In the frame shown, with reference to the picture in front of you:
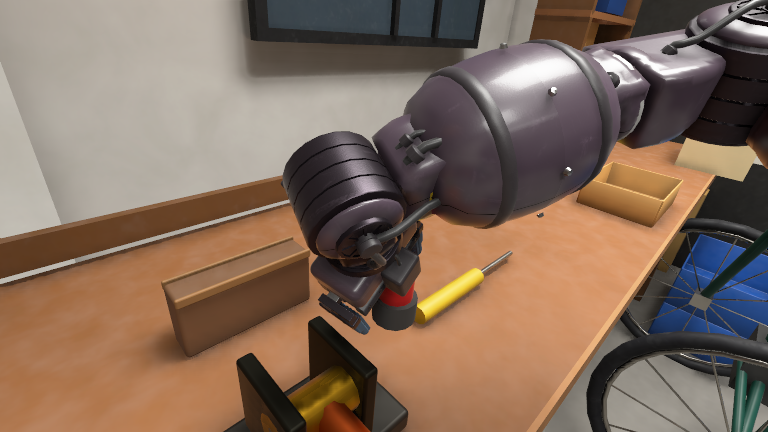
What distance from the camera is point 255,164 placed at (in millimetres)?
1776

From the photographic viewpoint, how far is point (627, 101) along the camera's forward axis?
0.27 meters

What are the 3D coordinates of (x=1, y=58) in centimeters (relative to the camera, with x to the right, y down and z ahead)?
(-112.4, -46.3, 108.2)

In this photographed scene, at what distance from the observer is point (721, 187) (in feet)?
7.17

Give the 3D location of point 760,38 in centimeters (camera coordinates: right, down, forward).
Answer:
(26.6, -12.6, 26.0)

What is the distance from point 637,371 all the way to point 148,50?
2380 mm

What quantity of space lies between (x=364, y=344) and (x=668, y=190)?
1.11 metres

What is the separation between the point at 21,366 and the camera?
1.571 feet

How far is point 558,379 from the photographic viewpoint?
0.52 metres

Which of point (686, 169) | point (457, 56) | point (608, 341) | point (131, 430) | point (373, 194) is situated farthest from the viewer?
point (457, 56)

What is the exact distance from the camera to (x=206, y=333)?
50.9cm

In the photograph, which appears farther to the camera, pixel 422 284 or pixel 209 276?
pixel 422 284

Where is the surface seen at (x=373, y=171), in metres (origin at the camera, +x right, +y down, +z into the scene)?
(-0.007, -0.028, 0.230)

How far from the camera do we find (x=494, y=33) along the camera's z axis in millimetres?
2723

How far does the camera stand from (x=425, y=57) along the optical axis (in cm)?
231.3

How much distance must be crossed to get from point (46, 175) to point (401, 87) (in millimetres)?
1740

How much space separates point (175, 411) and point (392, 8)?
75.30 inches

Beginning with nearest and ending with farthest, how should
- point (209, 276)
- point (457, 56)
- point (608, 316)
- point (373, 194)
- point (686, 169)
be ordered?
point (373, 194) → point (209, 276) → point (608, 316) → point (686, 169) → point (457, 56)

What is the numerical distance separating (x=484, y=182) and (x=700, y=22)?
0.24m

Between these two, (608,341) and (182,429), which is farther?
(608,341)

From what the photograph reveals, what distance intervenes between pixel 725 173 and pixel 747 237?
25.9 centimetres

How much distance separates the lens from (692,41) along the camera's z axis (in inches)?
10.84

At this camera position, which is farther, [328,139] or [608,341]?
[608,341]
